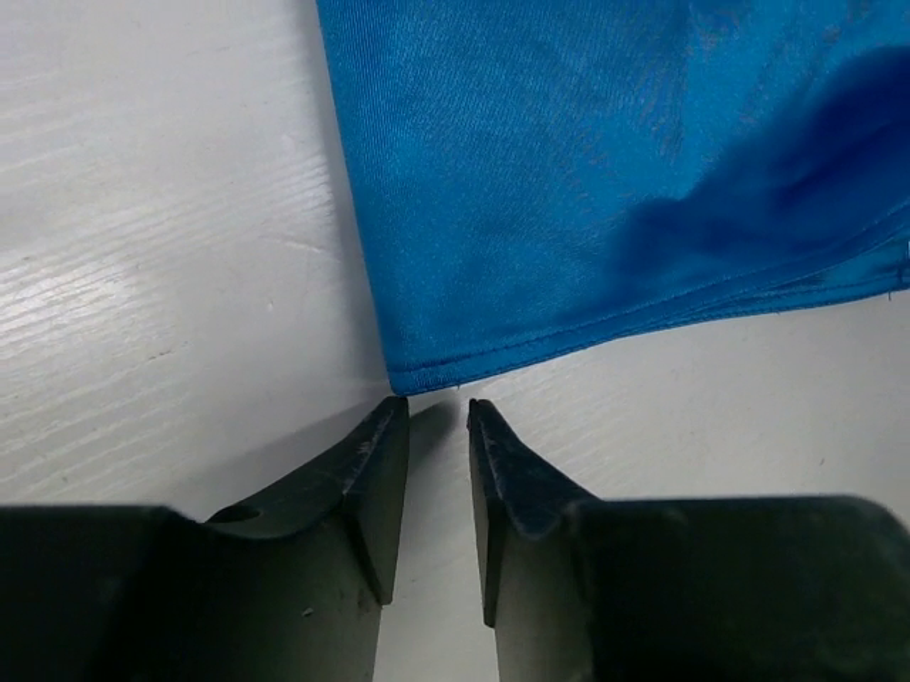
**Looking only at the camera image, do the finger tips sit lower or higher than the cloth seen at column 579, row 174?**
lower

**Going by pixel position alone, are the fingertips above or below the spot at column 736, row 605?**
above

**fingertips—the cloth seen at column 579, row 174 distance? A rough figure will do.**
3 inches

